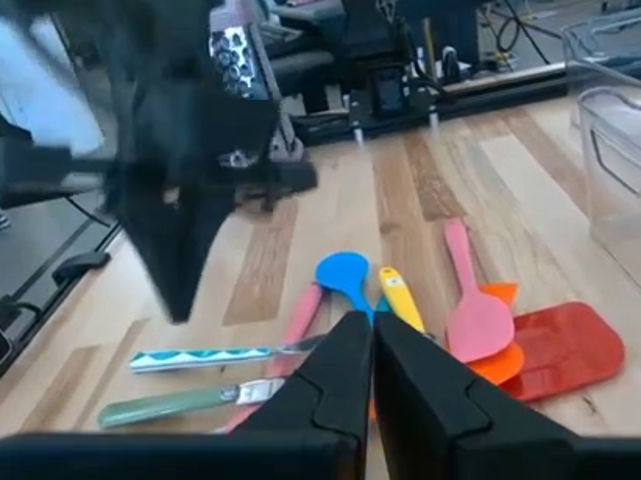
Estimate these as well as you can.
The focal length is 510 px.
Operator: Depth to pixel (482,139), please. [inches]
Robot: 24.7
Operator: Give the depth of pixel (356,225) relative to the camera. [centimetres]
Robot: 50.4
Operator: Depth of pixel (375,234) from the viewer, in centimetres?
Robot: 48.0
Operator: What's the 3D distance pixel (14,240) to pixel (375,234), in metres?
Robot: 3.030
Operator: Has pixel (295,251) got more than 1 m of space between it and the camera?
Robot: no
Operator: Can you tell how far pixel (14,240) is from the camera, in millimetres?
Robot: 2913
